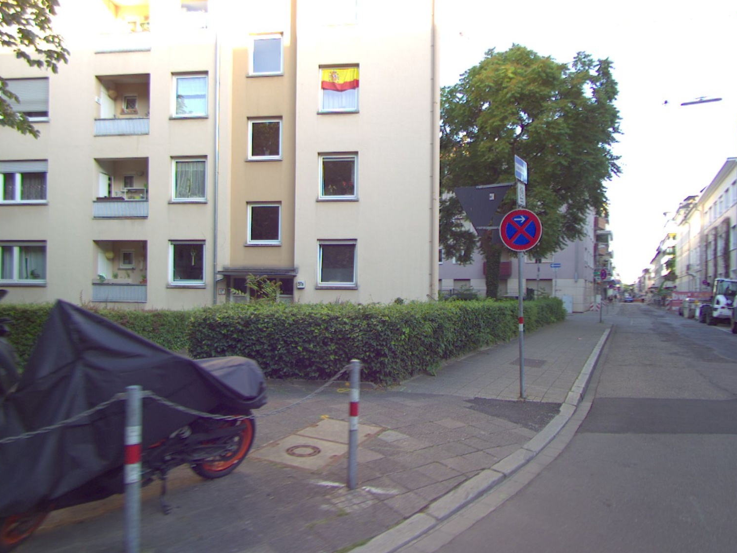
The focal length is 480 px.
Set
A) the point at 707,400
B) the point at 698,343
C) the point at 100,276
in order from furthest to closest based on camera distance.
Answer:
the point at 100,276 > the point at 698,343 > the point at 707,400

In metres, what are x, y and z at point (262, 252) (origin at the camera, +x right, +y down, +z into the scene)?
(-3.62, -0.77, 16.31)

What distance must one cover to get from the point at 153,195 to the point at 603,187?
20849mm

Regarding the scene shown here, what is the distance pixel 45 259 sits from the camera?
656 inches

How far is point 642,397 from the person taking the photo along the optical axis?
7509mm

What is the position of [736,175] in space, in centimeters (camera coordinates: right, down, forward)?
(3166, -837, 4309)

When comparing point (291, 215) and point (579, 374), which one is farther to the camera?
point (291, 215)

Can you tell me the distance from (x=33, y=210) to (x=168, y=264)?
5327 millimetres

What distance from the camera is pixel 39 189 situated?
17.3 meters

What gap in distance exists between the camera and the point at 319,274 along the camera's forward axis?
635 inches

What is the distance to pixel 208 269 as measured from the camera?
638 inches

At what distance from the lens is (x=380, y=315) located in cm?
748

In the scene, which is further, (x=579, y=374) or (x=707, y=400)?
(x=579, y=374)

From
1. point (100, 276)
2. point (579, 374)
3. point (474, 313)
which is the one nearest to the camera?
point (579, 374)

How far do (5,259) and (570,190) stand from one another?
2447 cm

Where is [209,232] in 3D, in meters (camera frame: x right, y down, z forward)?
(-5.40, -1.43, 16.21)

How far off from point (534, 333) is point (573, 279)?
27.0 metres

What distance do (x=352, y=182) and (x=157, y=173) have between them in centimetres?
674

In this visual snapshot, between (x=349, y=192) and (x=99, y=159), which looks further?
(x=99, y=159)

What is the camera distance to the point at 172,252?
58.7 feet

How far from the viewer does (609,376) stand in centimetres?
951

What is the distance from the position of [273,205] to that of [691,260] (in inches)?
2791

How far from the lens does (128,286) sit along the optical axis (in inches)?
647
